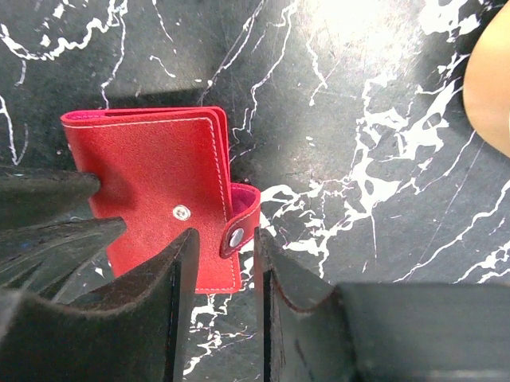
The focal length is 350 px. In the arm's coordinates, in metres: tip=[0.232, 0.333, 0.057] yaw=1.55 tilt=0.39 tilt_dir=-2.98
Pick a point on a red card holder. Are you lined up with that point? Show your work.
Red card holder: pixel (153, 150)
Going straight down, the gripper lands at: (228, 209)
Error right in the picture ≈ -0.035 m
Error up in the picture ≈ 0.029 m
Picture right, in the arm's axes = (cos(yaw), sin(yaw)) = (cos(1.55), sin(1.55)) = (0.021, 1.000)
Picture up, in the arm's axes = (-sin(yaw), cos(yaw)) = (-1.000, 0.021)
Move = error right · picture right + error up · picture up = -0.035 · (0.021, 1.000) + 0.029 · (-1.000, 0.021) = (-0.030, -0.034) m
Target = tip + move = (0.232, 0.333) + (-0.030, -0.034) = (0.202, 0.299) m
Distance to move = √((-0.030)² + (-0.034)²) = 0.045 m
Lined up (within 0.02 m)? 0.045 ≥ 0.02, so no
